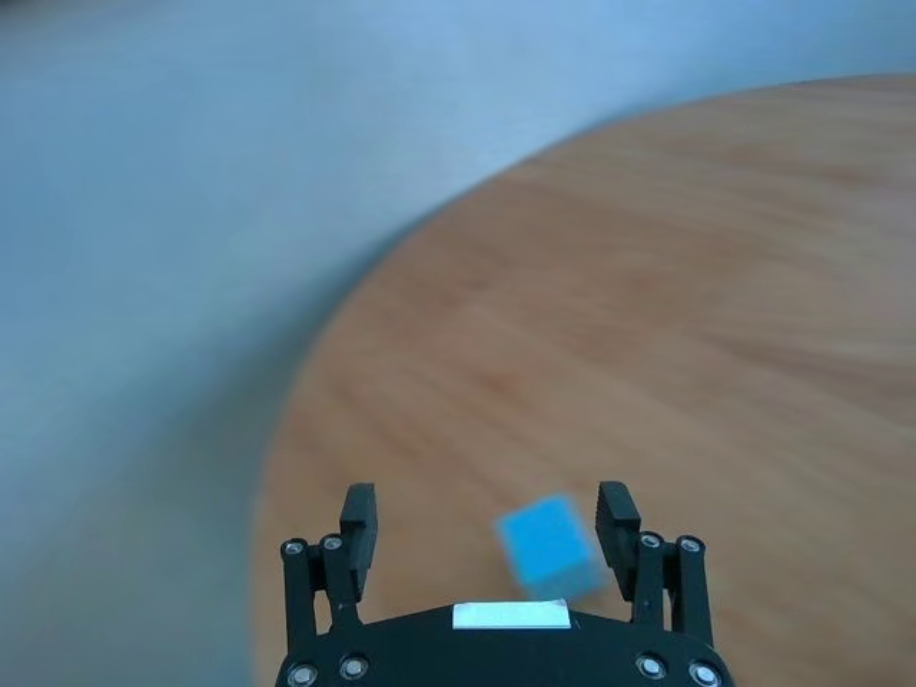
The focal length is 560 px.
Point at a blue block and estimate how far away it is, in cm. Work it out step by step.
Location: (551, 554)
Endpoints: (530, 505), (571, 597)
Apparent size = sqrt((571 - 530)^2 + (597 - 505)^2) = 101 px
Real size: about 4.0 cm
Distance = focal length * real size / apparent size = 560 * 4.0 / 101 = 22.2 cm
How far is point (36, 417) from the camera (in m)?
0.444
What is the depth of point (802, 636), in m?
0.200
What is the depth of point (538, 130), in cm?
49.1
